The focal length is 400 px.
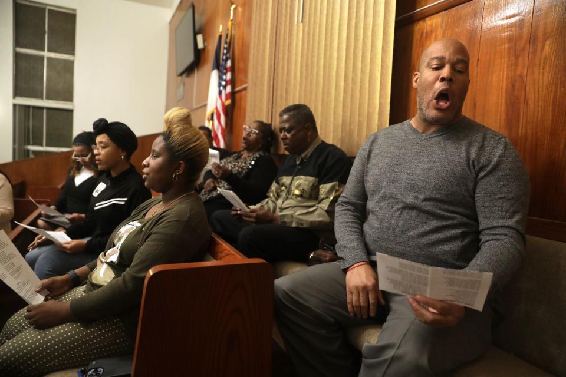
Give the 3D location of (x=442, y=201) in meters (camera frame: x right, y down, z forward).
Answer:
(0.54, 0.04, 1.34)

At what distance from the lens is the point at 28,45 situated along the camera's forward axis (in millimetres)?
7254

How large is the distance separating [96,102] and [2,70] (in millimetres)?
1571

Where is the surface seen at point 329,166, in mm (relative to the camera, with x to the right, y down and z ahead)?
(261, -120, 2203)

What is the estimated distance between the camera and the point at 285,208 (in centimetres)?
228

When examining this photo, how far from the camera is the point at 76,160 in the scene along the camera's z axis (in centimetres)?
327

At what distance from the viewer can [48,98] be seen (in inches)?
292

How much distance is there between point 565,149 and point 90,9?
27.5ft

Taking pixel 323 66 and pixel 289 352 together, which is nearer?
pixel 289 352

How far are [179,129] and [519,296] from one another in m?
1.35

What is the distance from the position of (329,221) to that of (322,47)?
140 centimetres

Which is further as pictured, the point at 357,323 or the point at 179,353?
the point at 357,323

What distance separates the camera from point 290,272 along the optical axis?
1.93 metres

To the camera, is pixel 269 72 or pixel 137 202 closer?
pixel 137 202

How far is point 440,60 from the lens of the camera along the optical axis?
1.45m

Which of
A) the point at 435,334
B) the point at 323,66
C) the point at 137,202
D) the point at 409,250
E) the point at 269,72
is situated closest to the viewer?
the point at 435,334

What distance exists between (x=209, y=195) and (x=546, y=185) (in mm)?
2185

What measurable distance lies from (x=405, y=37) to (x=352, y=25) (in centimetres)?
43

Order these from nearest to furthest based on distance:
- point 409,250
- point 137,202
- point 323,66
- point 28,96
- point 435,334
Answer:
1. point 435,334
2. point 409,250
3. point 137,202
4. point 323,66
5. point 28,96

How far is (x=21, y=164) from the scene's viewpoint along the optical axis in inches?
193

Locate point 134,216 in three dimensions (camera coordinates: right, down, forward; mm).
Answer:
(-620, 117, 1656)

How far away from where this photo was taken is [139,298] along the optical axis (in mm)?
1293

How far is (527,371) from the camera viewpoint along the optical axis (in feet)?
3.87
